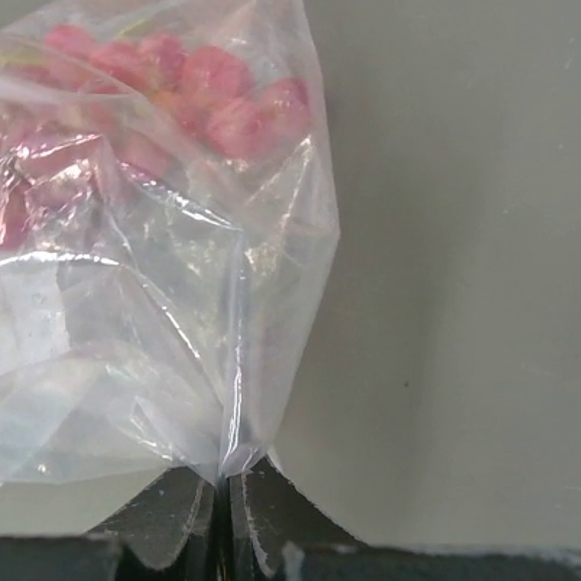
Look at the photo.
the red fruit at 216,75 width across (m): 0.027
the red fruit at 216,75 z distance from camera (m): 0.213
